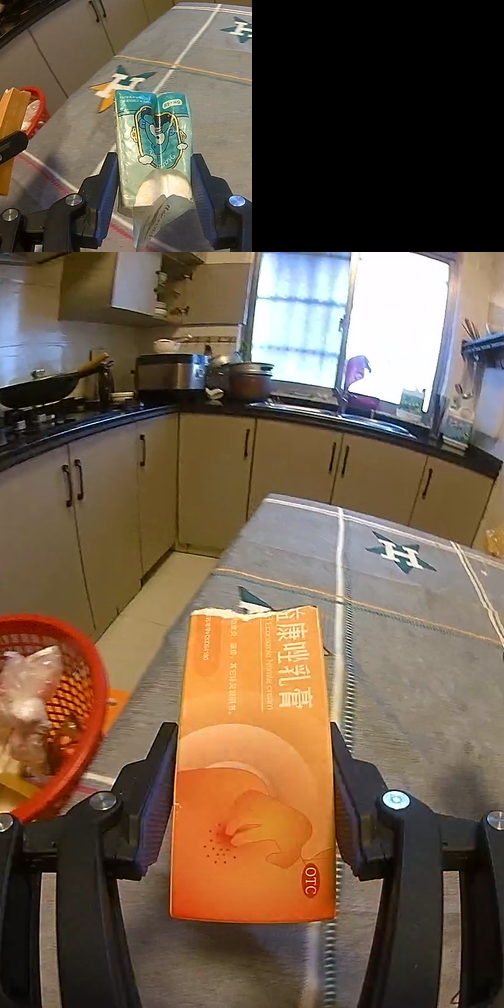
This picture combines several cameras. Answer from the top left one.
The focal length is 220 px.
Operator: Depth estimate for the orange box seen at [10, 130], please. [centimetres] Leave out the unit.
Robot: 18.3
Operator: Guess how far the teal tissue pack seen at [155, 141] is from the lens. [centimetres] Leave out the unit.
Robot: 11.9
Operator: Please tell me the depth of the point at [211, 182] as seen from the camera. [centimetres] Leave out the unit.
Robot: 8.5
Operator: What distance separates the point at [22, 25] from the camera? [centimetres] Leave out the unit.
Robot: 75.9
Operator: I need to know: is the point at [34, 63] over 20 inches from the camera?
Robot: Yes
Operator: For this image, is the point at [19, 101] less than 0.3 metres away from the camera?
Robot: Yes
